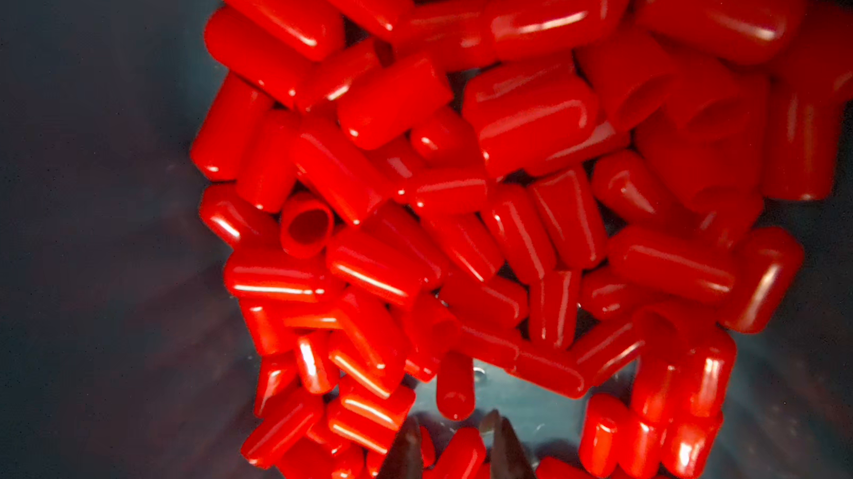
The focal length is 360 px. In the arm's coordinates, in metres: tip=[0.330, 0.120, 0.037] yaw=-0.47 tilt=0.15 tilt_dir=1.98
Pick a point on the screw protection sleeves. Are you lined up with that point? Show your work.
Screw protection sleeves: at (490, 149)
Spot straight below the gripper: (457, 411)
Offset right in the image ≈ 0.006 m
Offset up in the image ≈ 0.072 m
Image right, in the arm's axes = (cos(yaw), sin(yaw)) = (cos(-0.47), sin(-0.47)) = (0.892, -0.453)
Image up, in the arm's axes = (-sin(yaw), cos(yaw)) = (0.453, 0.892)
Move = offset right · image right + offset up · image up = 0.006 · (0.892, -0.453) + 0.072 · (0.453, 0.892) = (0.038, 0.062) m
New position = tip + move = (0.330, 0.120) + (0.038, 0.062) = (0.368, 0.182) m
Distance to move = √(0.038² + 0.062²) = 0.073 m
Lined up (within 0.02 m)? 0.073 ≥ 0.02, so no
